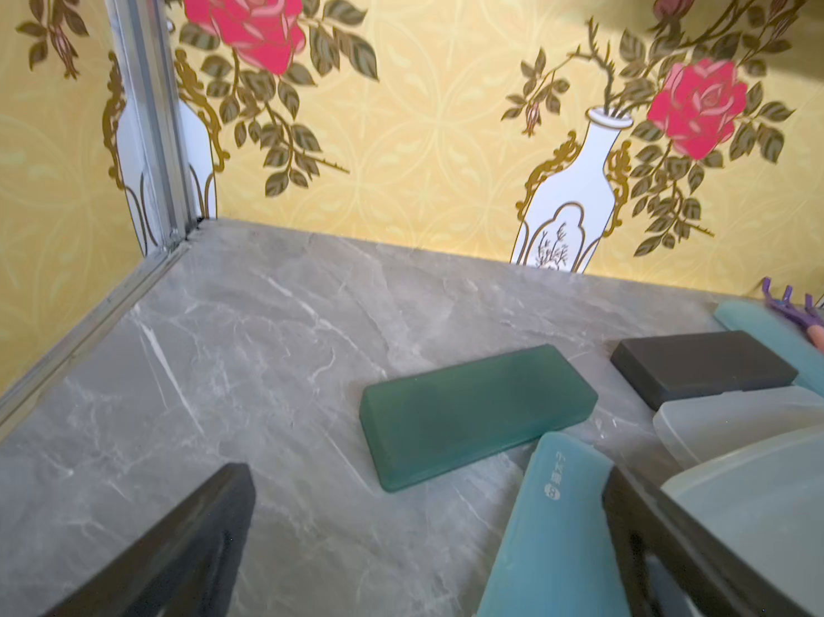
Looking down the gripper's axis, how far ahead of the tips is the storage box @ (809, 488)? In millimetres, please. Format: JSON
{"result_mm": 131}
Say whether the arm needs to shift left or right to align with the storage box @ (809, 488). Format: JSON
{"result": "right"}
